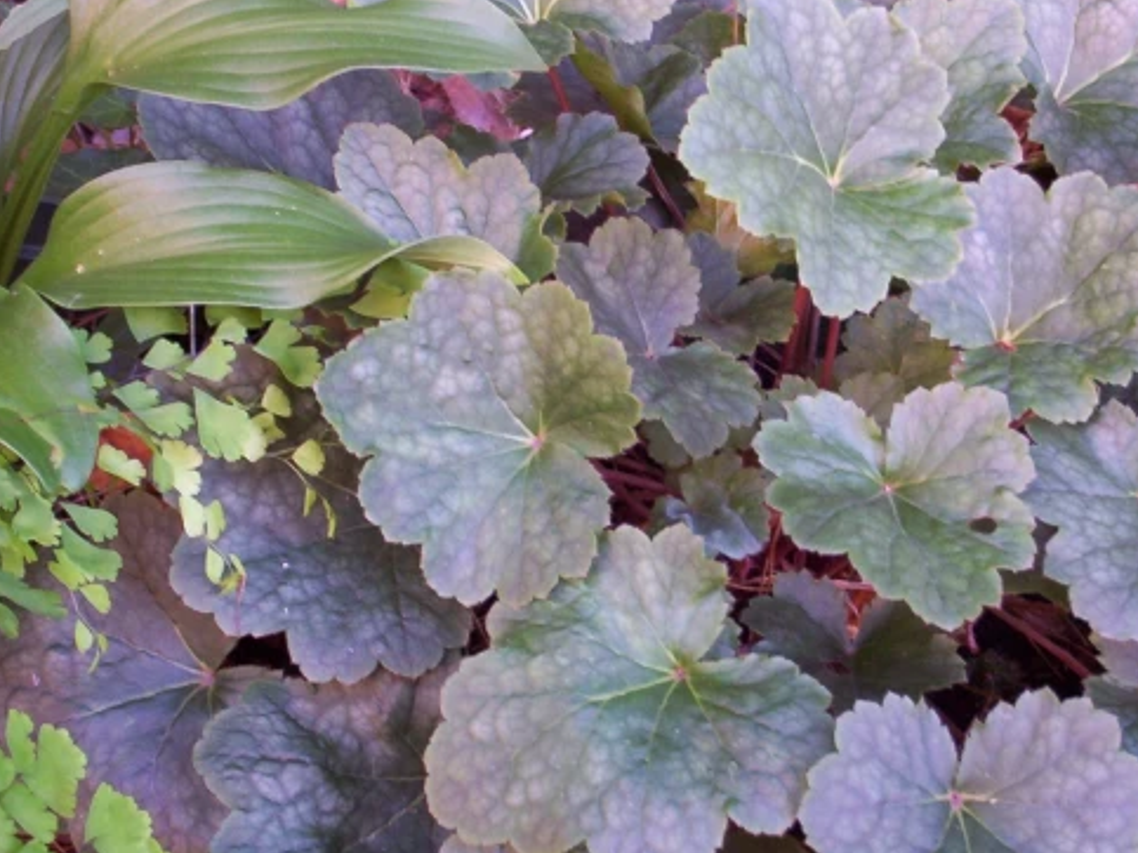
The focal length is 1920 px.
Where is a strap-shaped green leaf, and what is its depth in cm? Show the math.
Position in the image: (217, 243)
Opposite edges: (48, 239), (510, 267)
Size in the image = √((510 − 48)² + (267 − 239)²) = 463 px
Physical size ≈ 12.0 cm
Depth = focal length × physical size / size in the image = 1920 × 12.0 / 463 = 49.8 cm
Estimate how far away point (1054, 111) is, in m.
0.549
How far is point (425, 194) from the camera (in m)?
0.515
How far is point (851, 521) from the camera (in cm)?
46.7
